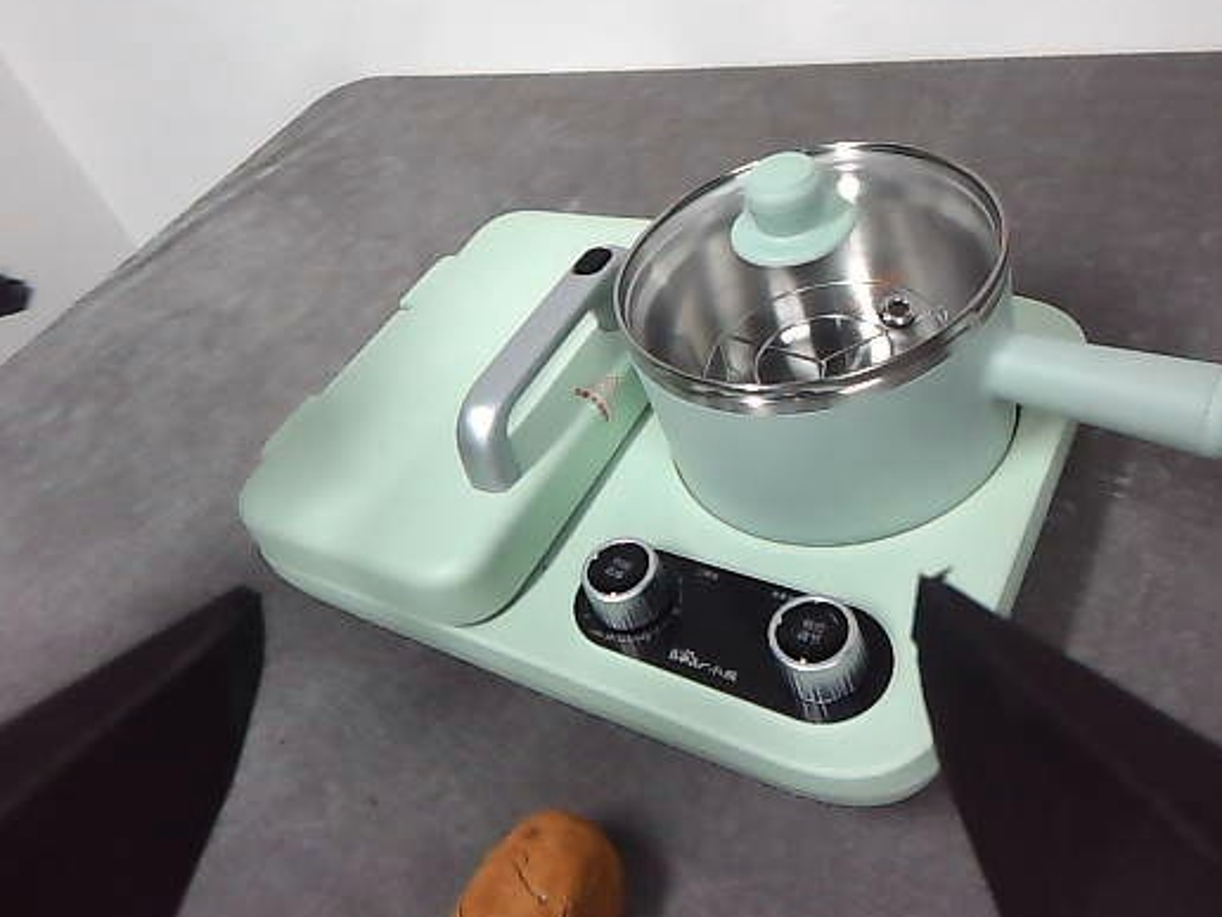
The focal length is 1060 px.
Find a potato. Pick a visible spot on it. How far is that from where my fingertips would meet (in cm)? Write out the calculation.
Where the fingertips would meet: pixel (596, 618), depth: about 12.3 cm
Potato: pixel (538, 880), depth: about 38.3 cm
Ahead = object depth - fingertip depth = 38.3 - 12.3 = 26.0 cm
Right of the fingertips: about -1.8 cm
Down from the fingertips: about 15.6 cm
Straight-line distance = sqrt(ahead^2 + right^2 + down^2) = sqrt(26.0^2 + (-1.8)^2 + 15.6^2) = 30.4 cm
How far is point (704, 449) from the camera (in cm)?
43.3
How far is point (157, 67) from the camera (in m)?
1.303
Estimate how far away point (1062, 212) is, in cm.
62.7
